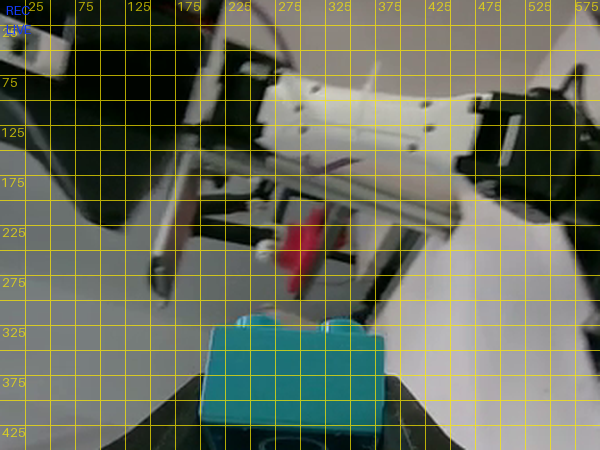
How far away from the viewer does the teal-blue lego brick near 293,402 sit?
12 cm.
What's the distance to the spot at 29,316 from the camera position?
286 cm.
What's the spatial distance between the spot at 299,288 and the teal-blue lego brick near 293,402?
150 cm.
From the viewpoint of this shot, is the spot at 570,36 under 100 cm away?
Yes.
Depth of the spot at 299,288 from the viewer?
161 cm.
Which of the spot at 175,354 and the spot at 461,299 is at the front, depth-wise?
The spot at 461,299.
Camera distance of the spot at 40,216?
270 cm.
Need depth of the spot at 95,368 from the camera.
284 cm.
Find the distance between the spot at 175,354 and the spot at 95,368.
33 cm.
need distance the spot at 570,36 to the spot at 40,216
232 cm.
